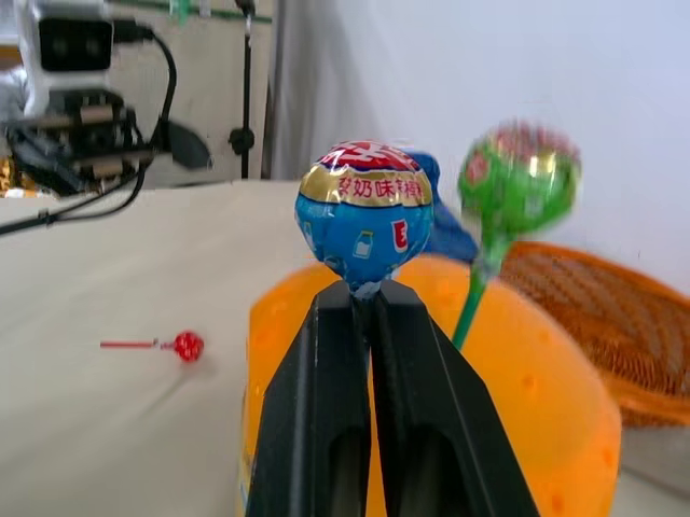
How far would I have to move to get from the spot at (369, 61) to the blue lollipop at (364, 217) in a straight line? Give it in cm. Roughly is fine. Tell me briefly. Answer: The distance from the spot at (369, 61) to the blue lollipop at (364, 217) is 84 cm.
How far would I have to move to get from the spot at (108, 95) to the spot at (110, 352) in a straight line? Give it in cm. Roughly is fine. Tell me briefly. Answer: The distance from the spot at (108, 95) to the spot at (110, 352) is 21 cm.
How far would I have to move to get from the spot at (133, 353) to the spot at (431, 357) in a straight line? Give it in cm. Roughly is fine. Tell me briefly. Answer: The distance from the spot at (133, 353) to the spot at (431, 357) is 34 cm.
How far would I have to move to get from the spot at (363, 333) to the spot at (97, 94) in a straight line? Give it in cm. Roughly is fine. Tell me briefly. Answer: The distance from the spot at (363, 333) to the spot at (97, 94) is 23 cm.
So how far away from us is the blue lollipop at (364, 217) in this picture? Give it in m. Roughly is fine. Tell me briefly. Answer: Seen from the camera, the blue lollipop at (364, 217) lies at a depth of 0.08 m.
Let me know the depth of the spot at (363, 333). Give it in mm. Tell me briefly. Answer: The depth of the spot at (363, 333) is 83 mm.
